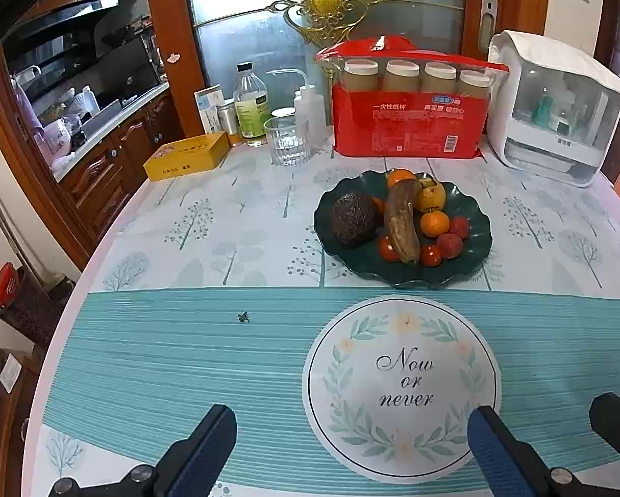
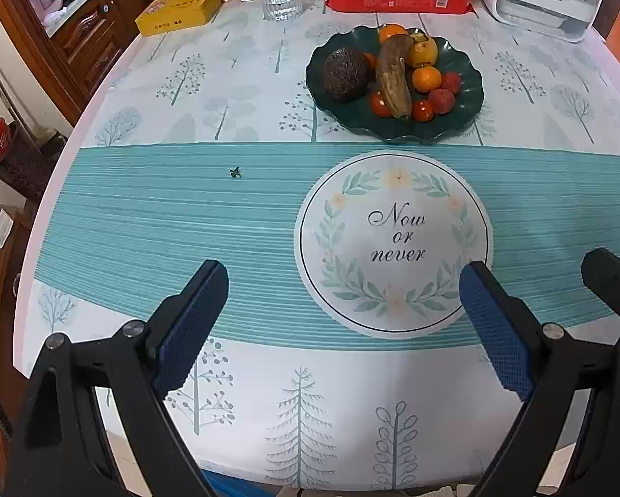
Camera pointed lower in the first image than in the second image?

No

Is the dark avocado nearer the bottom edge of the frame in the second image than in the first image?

No

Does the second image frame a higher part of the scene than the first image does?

No

